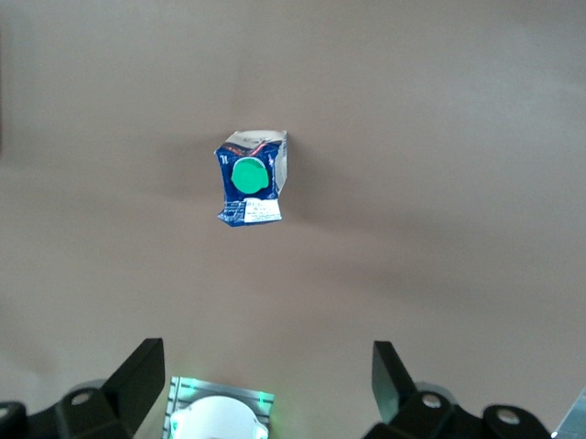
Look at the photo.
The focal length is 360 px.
### How far back from the lens is point 523,393?
1) 41.6 cm 2) 67.1 cm
2

### From this vantage point, how far off is point 441,80?
1) 48.8 cm 2) 28.4 cm
1

### Is point 562,126 nearer than 30 cm to the camera or not?
1) No 2) Yes
1

